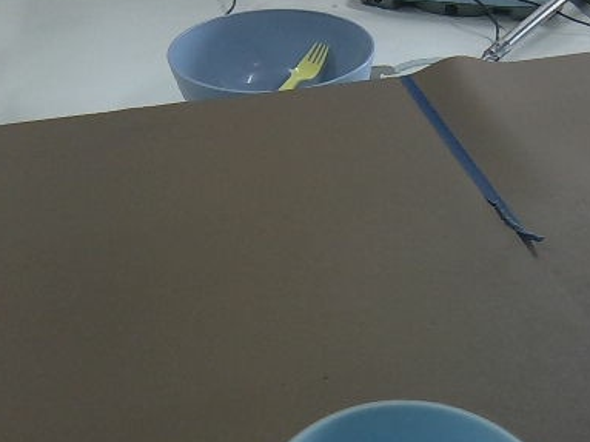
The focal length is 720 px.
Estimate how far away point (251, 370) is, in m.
0.360
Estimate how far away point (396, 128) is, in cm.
54.5
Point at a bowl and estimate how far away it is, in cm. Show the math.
Pixel: (238, 53)
Opposite edges: (168, 62), (372, 37)
Apparent span = √((372 − 168)² + (62 − 37)²) = 206 px
Actual span ≈ 19.7 cm
Distance from the camera = focal length × actual span / apparent span = 720 × 19.7 / 206 = 68.9 cm
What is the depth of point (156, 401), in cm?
34.6
